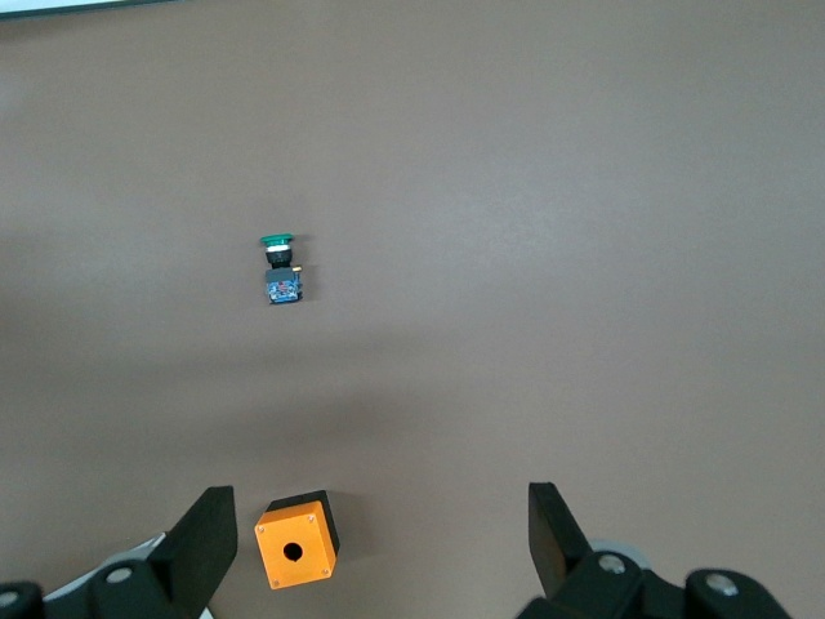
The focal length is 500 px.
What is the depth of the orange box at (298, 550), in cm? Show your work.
Actual size ≈ 9.5 cm
Edge pixels: (287, 500), (306, 583)
Size in pixels = √((306 − 287)² + (583 − 500)²) = 85 px
Depth = focal length × actual size ÷ size in pixels = 500 × 9.5 ÷ 85 = 55.9 cm
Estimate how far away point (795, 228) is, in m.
0.59
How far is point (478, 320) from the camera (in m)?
0.60
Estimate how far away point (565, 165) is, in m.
0.58
